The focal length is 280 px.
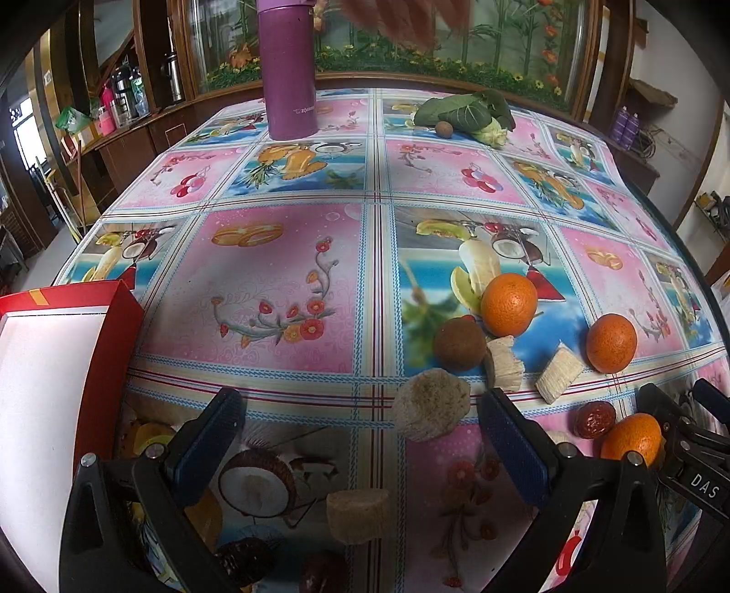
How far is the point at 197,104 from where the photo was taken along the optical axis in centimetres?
86.2

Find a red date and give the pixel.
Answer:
(593, 420)

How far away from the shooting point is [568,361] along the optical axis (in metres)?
0.096

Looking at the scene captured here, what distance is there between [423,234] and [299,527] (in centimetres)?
17.5

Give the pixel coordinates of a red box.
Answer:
(107, 361)

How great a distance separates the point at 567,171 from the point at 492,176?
7.05 inches

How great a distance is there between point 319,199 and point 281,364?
13.3 cm

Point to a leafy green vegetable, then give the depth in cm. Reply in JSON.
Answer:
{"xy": [470, 114], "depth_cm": 27.7}

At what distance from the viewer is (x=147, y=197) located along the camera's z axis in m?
0.217

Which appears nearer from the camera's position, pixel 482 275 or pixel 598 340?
pixel 598 340

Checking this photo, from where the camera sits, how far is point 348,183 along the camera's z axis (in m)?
0.215

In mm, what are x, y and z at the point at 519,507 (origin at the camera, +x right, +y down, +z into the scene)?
(66, 83, 82)

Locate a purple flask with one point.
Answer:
[289,69]

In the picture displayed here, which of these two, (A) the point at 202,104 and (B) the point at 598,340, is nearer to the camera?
(B) the point at 598,340

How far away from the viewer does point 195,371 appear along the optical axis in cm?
11.9

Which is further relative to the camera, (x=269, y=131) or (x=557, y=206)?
(x=269, y=131)

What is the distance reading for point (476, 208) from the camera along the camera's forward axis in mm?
199

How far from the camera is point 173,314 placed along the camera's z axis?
139mm

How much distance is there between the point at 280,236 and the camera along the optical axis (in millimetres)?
175

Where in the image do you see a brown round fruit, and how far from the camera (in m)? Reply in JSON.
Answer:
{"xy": [459, 343], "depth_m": 0.108}

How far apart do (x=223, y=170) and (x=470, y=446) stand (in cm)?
31.4

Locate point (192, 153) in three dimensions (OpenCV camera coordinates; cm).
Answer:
(-22.0, -20.1, 27.5)
